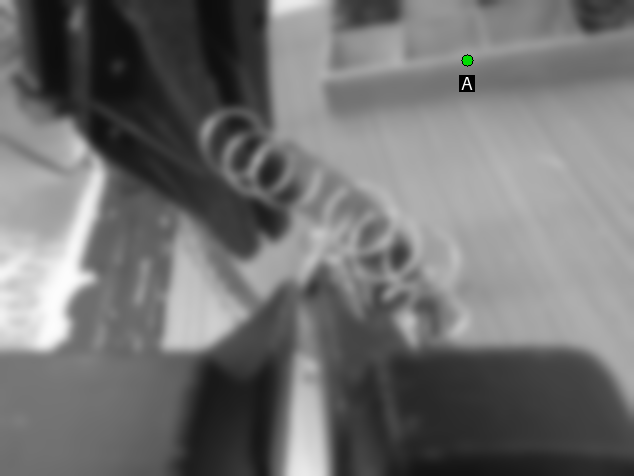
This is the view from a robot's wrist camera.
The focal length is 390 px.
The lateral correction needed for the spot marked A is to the right.
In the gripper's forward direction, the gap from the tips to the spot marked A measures 30.9 cm.
